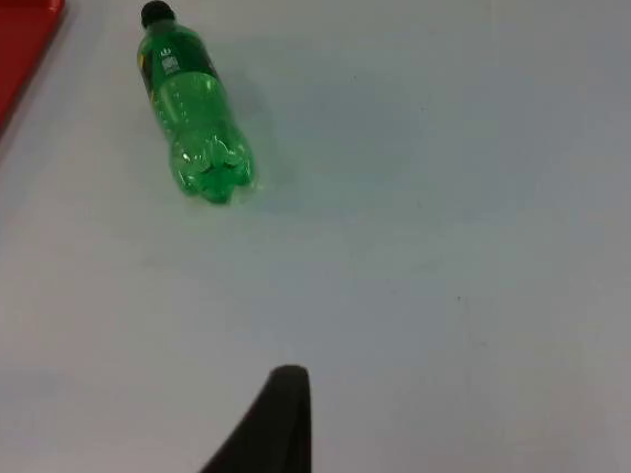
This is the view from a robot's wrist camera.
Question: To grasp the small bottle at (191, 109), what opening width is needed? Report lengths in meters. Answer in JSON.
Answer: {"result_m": 0.058}

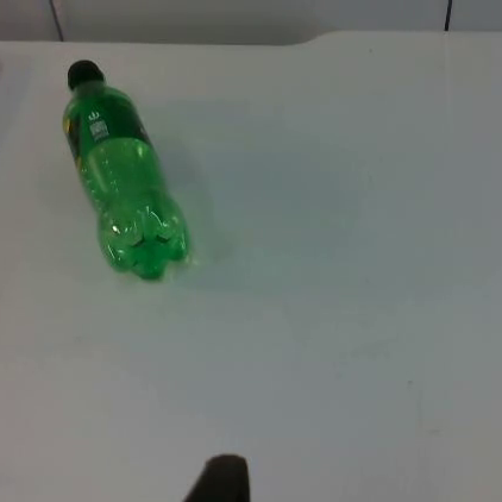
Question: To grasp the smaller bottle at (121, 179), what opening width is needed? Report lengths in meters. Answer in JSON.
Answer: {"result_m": 0.059}

